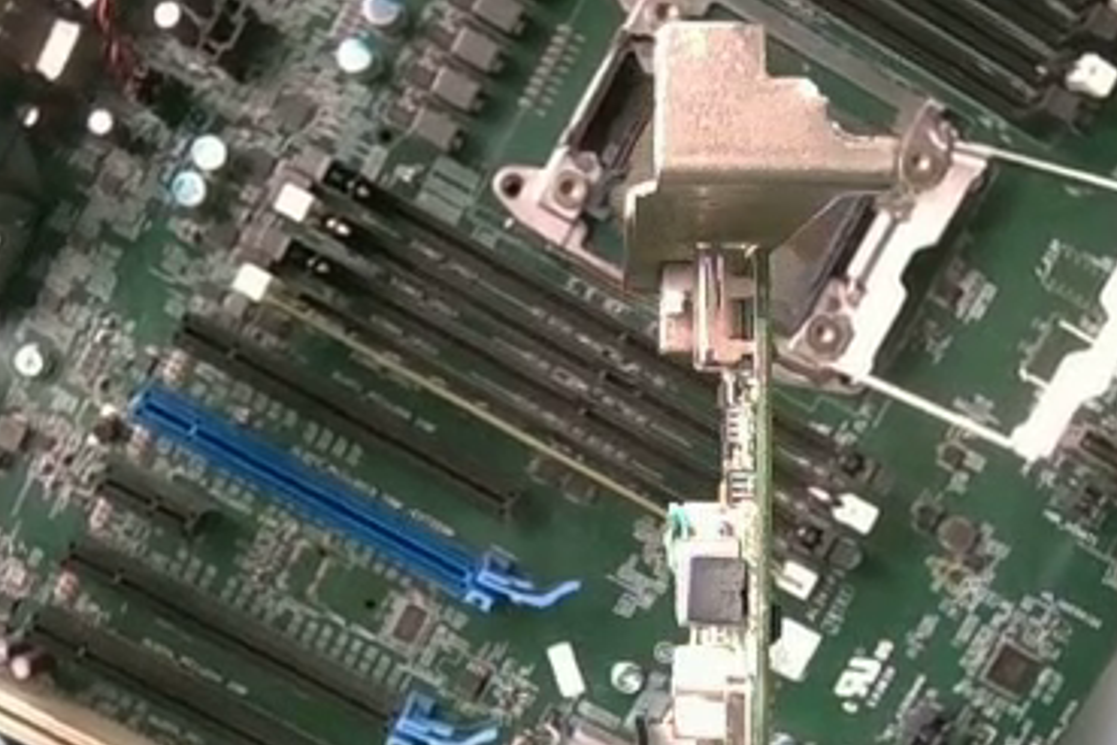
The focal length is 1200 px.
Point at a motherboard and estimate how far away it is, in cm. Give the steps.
Pixel: (283, 613)
Edges: (73, 134), (1106, 659)
Size in pixels = sqrt((1106 - 73)^2 + (659 - 134)^2) = 1159 px
Real size ≈ 28.8 cm
Distance from the camera = focal length * real size / size in pixels = 1200 * 28.8 / 1159 = 29.8 cm
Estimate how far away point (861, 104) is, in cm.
28.8
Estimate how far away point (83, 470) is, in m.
0.29
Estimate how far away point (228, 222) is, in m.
0.29
